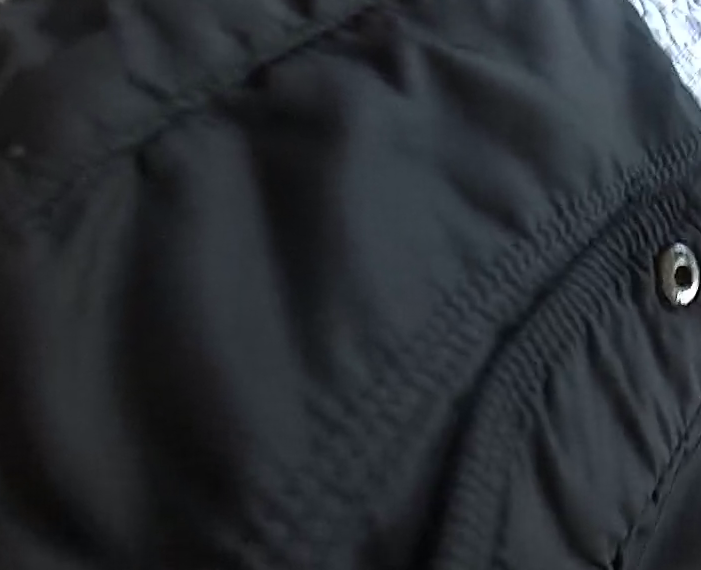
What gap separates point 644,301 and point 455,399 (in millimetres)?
45

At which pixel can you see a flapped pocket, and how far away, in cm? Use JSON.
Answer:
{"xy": [588, 455], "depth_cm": 8.6}

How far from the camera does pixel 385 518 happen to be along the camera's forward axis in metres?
0.069

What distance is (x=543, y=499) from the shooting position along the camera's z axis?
0.081m

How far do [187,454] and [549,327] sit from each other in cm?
5.5

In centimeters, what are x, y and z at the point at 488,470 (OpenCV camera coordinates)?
(1.8, 2.4, 7.7)

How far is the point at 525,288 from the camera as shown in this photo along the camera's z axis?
89 mm

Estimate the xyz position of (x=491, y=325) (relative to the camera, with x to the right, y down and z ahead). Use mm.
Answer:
(20, 6, 84)

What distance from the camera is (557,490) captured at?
0.270 feet

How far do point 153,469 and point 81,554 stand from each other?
0.012 metres

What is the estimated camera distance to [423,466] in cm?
7.4

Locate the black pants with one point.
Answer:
(348, 335)

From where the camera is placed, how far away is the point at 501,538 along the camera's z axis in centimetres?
7.5

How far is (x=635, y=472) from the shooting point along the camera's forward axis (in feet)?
0.295

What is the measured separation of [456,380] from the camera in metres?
0.079

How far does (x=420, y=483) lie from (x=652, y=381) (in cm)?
5.0
